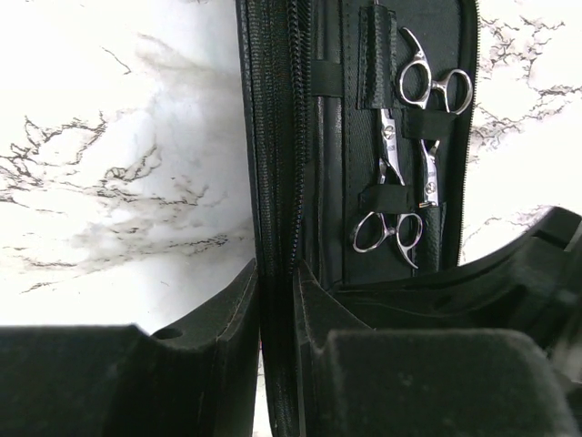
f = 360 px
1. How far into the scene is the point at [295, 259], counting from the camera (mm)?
about 142mm
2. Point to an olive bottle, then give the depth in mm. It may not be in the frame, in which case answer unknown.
unknown
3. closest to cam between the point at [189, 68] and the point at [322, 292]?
the point at [322, 292]
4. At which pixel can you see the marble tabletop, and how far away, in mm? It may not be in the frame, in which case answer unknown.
[119, 137], 167mm
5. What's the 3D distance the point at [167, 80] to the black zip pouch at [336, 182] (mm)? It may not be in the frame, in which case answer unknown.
about 108mm
